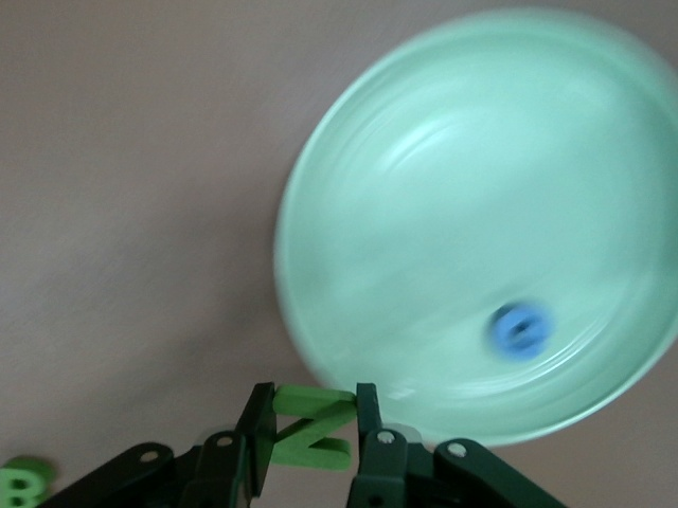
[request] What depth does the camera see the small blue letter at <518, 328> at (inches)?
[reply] 8.4
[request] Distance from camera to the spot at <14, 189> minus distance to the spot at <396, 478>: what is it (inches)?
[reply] 4.2
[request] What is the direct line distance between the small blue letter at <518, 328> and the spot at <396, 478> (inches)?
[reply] 5.7
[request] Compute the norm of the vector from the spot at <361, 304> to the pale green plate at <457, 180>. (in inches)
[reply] 3.1
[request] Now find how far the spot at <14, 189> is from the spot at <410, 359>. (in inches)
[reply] 8.5
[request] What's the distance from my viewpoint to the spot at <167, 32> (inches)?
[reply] 7.3
